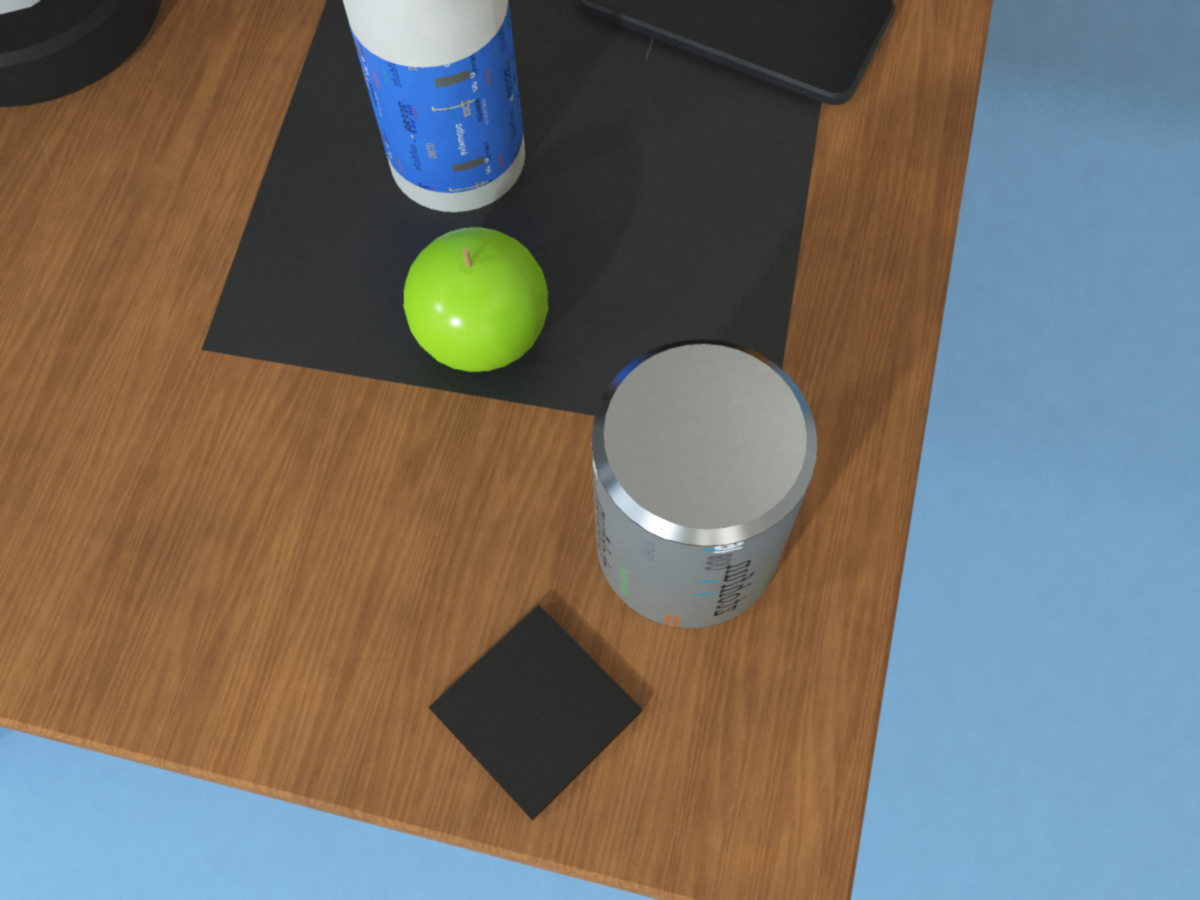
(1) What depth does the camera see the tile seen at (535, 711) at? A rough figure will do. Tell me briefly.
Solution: It's about 47 cm away.
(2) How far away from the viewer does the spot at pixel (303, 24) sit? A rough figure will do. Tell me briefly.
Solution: It's 61 cm away.
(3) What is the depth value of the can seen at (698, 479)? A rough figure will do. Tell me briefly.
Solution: About 39 cm from the camera.
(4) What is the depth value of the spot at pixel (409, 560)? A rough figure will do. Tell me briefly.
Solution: It's 50 cm away.
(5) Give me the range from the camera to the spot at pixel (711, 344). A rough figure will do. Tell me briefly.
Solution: Estimated at 41 cm.
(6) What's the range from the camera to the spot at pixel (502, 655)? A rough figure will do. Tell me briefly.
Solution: 47 cm, roughly.
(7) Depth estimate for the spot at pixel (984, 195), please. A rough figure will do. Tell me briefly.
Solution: About 128 cm from the camera.
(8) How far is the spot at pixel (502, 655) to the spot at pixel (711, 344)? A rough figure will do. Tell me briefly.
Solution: Looks like 15 cm.
